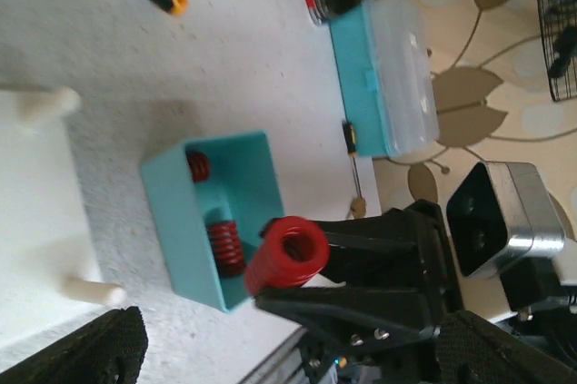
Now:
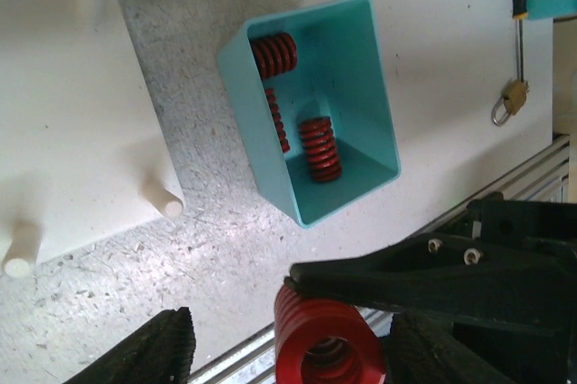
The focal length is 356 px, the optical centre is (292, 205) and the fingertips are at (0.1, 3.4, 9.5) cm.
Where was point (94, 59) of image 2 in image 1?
[34, 160]
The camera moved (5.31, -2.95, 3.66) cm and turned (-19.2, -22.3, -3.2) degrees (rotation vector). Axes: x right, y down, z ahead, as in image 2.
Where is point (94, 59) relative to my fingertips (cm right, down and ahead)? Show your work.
In image 1: (34, 160)
Lens distortion: small
Corrected for the turn = (34, 160) rotated by (19.2, 22.3, 3.2) degrees = (197, 37)
Shift in x = 197 - 94 = 103 px
Pixels from centre = 197 - 292 = -95 px
Depth = (focal length * move right - pixels from centre * move ahead) / shift = (356 * 5.31 - (-95) * 3.66) / 103 = (1890.36 - (-347.7)) / 103 = 2238.06 / 103 = 21.7 cm
Right of the camera ≈ -12.3 cm
Down from the camera ≈ -9.1 cm
Offset = (right, down, depth) - fingertips = (-12.3, -9.1, 21.7) - (0.1, 3.4, 9.5) = (-12.4, -12.5, 12.2) cm
If I closed now, would that point be between the fingertips? no
